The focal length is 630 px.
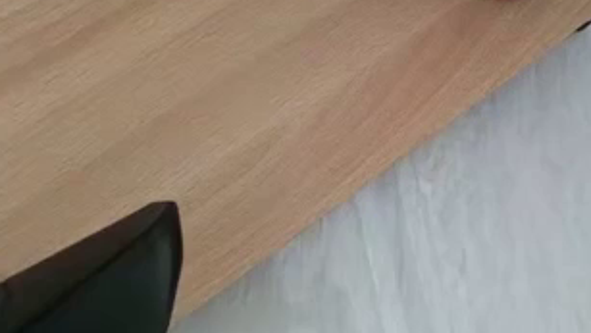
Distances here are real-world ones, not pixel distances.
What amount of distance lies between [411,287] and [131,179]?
0.154 meters

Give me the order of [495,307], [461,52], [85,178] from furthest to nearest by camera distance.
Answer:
[495,307] > [461,52] > [85,178]

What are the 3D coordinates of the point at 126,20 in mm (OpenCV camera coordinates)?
(-80, -70, 297)

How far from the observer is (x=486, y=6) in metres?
0.313

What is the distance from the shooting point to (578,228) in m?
0.344

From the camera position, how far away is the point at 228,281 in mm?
280

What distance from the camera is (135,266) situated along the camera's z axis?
0.088 meters

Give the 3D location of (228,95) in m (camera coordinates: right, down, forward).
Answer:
(-0.031, -0.034, 0.295)

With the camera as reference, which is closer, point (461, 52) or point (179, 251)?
point (179, 251)

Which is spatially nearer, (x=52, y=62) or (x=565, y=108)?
(x=52, y=62)

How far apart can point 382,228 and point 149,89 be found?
140 millimetres

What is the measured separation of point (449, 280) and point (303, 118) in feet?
0.398

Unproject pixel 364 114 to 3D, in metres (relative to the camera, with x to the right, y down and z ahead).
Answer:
(0.034, -0.025, 0.298)

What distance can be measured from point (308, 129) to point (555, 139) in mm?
156

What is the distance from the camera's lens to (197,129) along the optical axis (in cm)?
29.1

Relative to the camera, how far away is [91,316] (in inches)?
3.04

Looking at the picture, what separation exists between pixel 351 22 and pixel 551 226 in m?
0.162

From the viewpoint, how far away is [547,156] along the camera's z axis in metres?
0.351

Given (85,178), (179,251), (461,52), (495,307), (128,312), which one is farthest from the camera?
(495,307)

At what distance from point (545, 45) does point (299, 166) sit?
0.143 metres

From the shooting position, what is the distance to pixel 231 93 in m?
0.296

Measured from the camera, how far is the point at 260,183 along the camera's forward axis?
0.947 ft

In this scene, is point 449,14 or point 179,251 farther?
point 449,14
